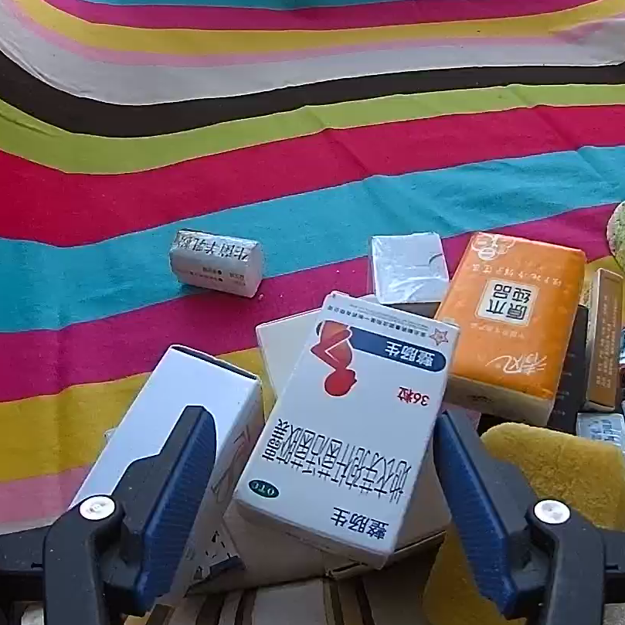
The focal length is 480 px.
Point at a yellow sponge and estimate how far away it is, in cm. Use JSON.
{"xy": [554, 469], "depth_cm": 10.7}
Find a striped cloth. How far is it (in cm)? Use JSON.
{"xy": [331, 129], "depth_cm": 34.1}
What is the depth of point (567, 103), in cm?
37.4
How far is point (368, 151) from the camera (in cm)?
32.2
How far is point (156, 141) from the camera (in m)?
0.339
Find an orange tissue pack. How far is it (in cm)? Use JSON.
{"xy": [511, 322], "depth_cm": 15.6}
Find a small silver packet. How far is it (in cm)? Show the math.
Pixel: (218, 264)
Edge pixels: (169, 252), (263, 272)
Span in pixels = sqrt((263 - 169)**2 + (272 - 252)**2) = 96 px
Real span ~ 4.9 cm
Depth = focal length * real span / span in pixels = 480 * 4.9 / 96 = 24.5 cm
